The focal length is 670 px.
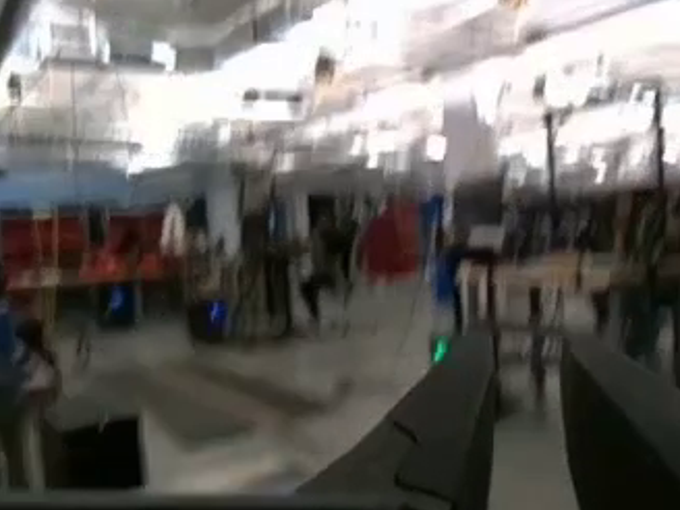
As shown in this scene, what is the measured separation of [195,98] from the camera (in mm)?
5447

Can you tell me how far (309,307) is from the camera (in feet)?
18.200

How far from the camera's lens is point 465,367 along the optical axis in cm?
9.0

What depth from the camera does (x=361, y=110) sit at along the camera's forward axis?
17.270 ft

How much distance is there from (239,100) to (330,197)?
1034 millimetres

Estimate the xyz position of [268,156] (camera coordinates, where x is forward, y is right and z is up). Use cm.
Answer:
(547.2, -53.9, 77.9)

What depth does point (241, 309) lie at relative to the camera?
5628 millimetres

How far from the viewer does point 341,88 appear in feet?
17.331

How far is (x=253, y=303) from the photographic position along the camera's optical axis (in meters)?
5.607

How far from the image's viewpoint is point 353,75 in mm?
5245

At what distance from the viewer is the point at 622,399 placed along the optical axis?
77 millimetres

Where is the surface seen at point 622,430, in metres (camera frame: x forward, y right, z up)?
(0.072, 0.032, -0.020)

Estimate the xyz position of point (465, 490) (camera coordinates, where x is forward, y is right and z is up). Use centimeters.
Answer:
(6.7, 1.3, -2.4)
